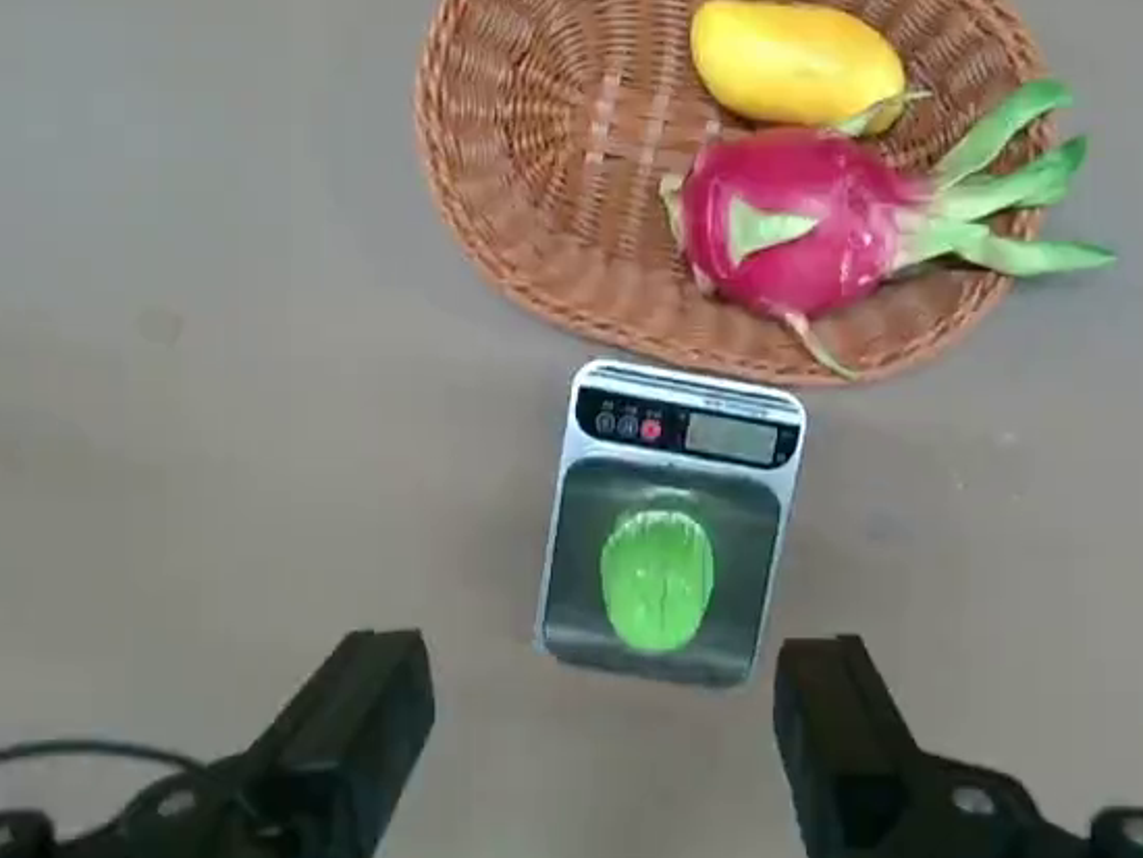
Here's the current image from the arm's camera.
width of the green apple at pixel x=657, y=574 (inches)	2.5
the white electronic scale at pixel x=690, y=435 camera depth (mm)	504
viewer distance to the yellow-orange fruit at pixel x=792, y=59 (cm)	41.8
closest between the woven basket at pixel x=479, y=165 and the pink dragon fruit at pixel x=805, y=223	pink dragon fruit
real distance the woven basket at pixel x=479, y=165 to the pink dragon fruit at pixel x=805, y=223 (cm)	20.8
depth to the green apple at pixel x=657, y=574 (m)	0.438
